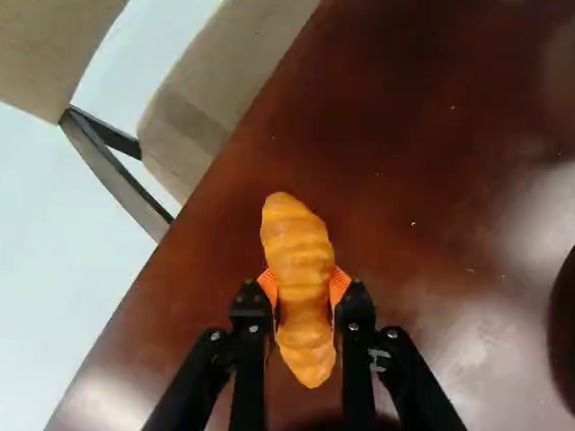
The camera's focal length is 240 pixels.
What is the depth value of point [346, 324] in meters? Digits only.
0.124

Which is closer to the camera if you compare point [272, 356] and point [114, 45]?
point [272, 356]

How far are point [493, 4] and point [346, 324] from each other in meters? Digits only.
0.271

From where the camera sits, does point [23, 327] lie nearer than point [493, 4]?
Nope.

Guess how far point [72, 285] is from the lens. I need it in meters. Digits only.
0.937

